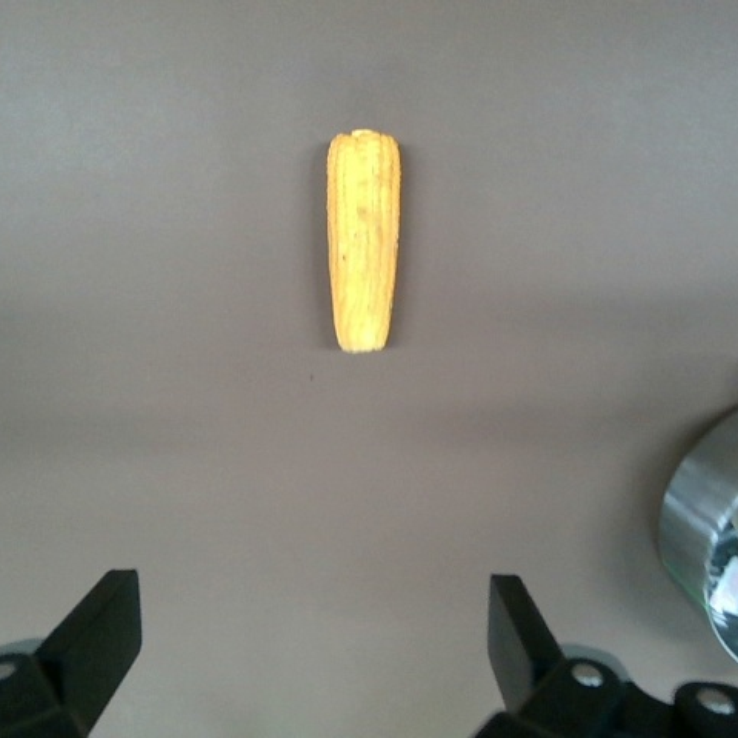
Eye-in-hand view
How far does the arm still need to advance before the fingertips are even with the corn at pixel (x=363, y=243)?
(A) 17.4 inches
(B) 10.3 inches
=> (B)
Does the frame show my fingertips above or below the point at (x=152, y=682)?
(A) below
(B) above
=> (B)
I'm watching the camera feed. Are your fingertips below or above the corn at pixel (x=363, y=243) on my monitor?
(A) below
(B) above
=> (A)
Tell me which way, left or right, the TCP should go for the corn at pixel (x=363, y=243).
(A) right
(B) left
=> (A)
